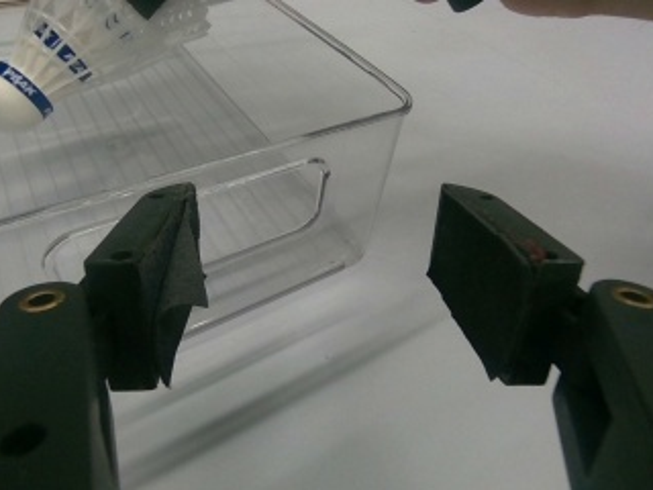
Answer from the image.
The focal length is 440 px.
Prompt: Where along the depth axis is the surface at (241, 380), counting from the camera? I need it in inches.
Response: 6.3 in.

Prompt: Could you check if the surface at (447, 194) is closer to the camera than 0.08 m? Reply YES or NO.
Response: NO.

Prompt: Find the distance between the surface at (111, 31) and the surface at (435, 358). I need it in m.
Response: 0.191 m.

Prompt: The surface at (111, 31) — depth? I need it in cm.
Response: 18.2 cm.

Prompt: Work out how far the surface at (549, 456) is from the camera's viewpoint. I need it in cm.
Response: 15.8 cm.

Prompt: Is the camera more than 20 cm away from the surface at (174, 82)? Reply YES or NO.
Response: YES.

